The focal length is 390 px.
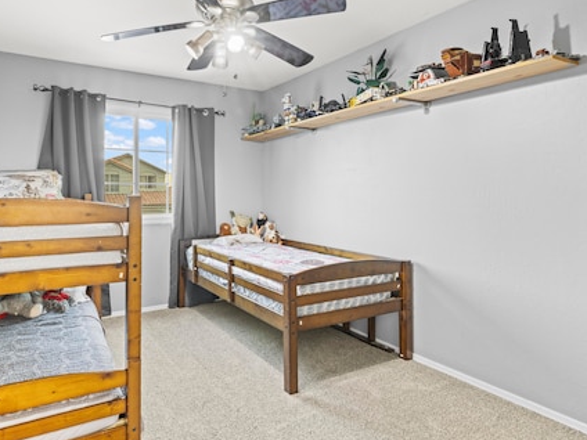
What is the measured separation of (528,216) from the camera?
7.90 feet

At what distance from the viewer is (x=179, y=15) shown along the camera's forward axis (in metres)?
2.55

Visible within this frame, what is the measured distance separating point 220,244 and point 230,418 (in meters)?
1.93

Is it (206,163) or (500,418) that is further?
(206,163)

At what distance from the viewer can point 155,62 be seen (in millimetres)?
3505

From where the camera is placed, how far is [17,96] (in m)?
3.18

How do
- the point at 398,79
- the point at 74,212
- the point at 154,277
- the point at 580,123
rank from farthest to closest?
the point at 154,277 > the point at 398,79 > the point at 580,123 > the point at 74,212

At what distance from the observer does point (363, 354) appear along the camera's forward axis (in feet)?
10.3

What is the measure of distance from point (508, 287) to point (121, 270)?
2.18 meters

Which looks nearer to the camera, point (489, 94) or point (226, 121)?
point (489, 94)

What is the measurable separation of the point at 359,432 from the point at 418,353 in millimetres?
1078

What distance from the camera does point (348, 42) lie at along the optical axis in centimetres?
323

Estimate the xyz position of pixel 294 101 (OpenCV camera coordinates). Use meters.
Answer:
(-0.01, -1.29, 4.22)

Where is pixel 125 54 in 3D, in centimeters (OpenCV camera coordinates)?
(-150, -147, 326)

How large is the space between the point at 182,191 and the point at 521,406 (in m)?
3.23

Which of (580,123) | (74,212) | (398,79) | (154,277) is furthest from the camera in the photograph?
(154,277)

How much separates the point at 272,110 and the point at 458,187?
98.3 inches

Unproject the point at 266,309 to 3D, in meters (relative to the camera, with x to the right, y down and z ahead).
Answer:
(-0.20, 0.61, 2.78)

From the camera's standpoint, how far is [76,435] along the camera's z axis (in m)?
1.70

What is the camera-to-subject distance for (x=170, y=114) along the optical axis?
4063 millimetres

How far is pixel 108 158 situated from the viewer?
3.77 metres

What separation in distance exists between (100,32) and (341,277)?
2.54m
